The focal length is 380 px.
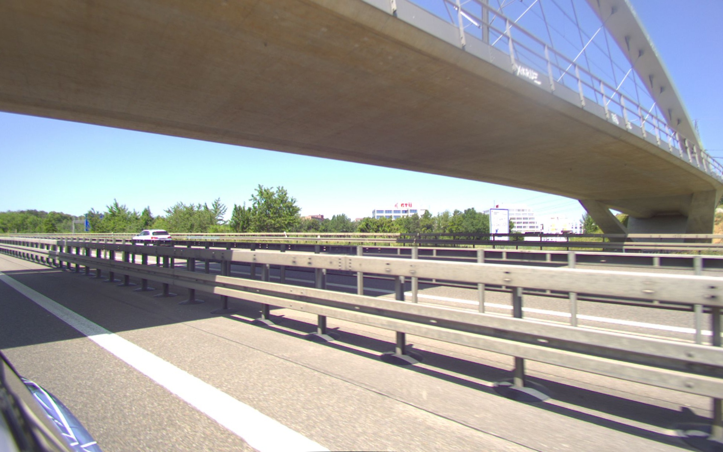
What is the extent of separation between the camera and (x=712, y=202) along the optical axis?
107 ft

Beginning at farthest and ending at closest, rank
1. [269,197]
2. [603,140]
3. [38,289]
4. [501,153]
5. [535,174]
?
[269,197]
[535,174]
[501,153]
[603,140]
[38,289]

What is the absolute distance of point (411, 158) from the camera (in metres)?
20.4

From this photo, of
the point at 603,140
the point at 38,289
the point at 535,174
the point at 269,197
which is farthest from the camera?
the point at 269,197

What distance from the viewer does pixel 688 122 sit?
1000 inches

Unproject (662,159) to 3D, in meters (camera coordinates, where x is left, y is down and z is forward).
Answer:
(-16.86, -3.50, 20.69)

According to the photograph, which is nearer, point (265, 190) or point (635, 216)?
point (265, 190)

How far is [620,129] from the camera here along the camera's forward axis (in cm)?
1560

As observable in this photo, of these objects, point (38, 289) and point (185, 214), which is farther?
point (185, 214)

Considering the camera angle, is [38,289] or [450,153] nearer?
[38,289]

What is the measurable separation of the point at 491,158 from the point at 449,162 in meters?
2.26

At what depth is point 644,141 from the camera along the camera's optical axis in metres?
17.6

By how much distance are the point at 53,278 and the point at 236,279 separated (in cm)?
602

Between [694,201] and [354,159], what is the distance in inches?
1283

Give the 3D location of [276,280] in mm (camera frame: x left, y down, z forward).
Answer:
(2506, 1701, 11826)

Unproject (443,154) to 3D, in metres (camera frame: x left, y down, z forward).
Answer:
(-4.56, -3.54, 19.45)

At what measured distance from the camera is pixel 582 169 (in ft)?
78.3

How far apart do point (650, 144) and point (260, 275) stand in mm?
19122

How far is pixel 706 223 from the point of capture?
35419 mm

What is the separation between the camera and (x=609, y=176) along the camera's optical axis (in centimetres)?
2622

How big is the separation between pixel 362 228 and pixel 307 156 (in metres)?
13.8

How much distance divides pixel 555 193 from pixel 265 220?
29.7 metres

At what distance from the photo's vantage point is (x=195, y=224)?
2120 inches
